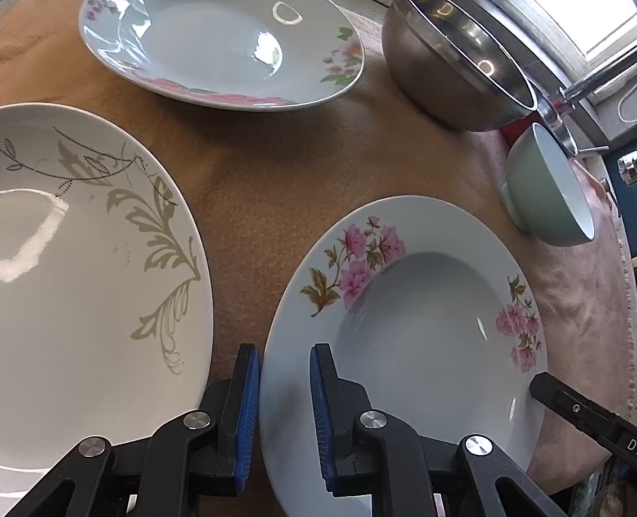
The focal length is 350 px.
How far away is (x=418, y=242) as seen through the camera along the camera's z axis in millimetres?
174

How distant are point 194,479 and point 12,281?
0.384 feet

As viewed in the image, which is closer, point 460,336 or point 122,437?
point 122,437

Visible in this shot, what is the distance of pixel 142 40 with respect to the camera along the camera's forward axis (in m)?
0.158

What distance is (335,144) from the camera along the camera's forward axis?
0.198m

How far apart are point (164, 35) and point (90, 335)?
7.17 inches

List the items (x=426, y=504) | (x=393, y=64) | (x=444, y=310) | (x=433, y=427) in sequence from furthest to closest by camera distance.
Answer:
1. (x=393, y=64)
2. (x=444, y=310)
3. (x=433, y=427)
4. (x=426, y=504)

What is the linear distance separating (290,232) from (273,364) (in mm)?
71

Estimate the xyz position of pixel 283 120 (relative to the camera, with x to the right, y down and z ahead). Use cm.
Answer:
(-1.9, -7.9, 18.7)

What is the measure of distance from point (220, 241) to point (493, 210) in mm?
214

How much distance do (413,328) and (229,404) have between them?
117 millimetres

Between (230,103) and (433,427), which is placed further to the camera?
(433,427)

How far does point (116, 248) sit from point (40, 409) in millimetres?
77

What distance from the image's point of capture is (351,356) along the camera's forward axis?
151 mm

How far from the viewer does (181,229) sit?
12.1 cm

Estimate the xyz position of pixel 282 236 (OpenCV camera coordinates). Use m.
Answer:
(-0.017, -0.011, 0.167)

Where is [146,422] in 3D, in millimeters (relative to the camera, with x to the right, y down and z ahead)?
(-65, 64, 111)

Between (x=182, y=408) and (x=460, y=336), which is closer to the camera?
(x=182, y=408)

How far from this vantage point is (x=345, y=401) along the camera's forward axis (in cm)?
8.8

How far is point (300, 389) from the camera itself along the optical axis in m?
0.123

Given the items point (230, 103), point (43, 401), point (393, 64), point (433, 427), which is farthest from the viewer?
point (393, 64)

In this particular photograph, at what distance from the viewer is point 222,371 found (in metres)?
0.136

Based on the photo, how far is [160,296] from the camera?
12.5cm
